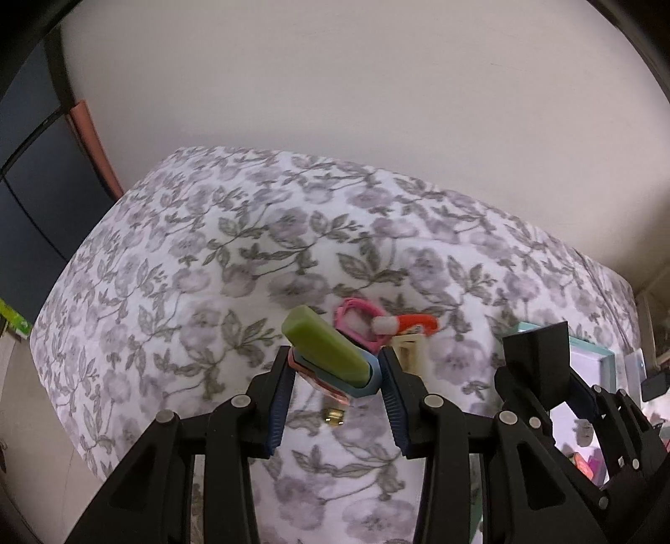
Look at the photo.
Operator: Judging from the image, how far is pixel (322, 109) from pixel (344, 387)? Measure in centimetres. Digits only.
Robot: 50
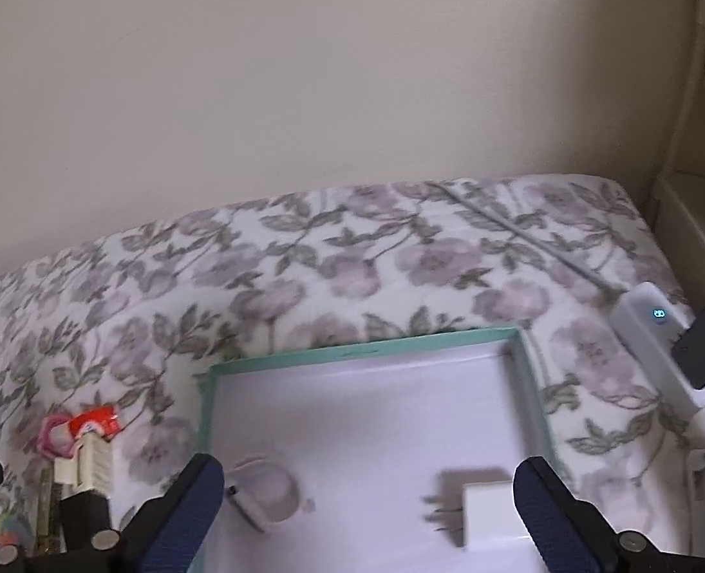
Operator: Judging from the image, how far is pixel (486, 304) from pixel (56, 505)? Measure in centimetres. Digits only.
Robot: 43
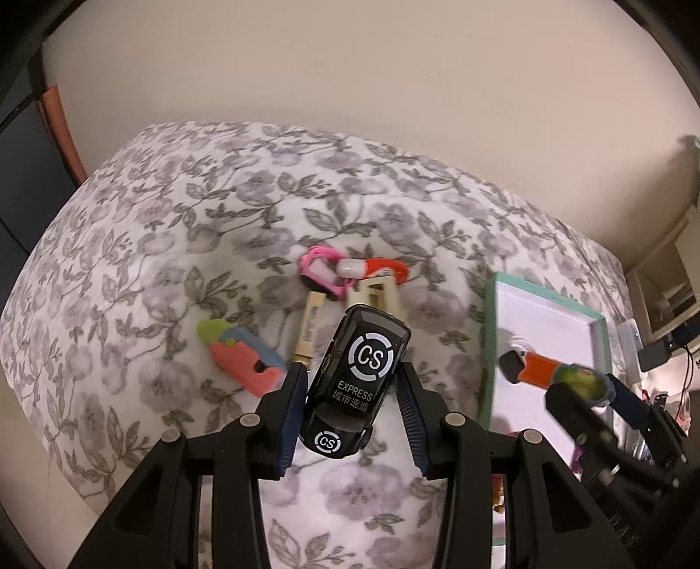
Operator: Judging from the image, how far is pixel (323, 265) from pixel (422, 401)? Measure in centimetres. Digits only.
Robot: 23
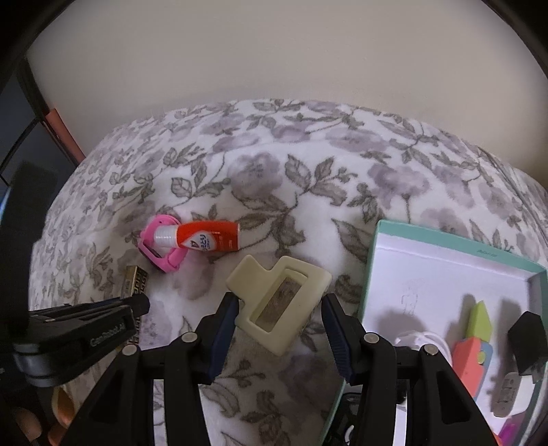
Operator: Judging from the image, how far is pixel (356, 364) from pixel (267, 63)? Measure in centimetres. Digits only.
Robot: 42
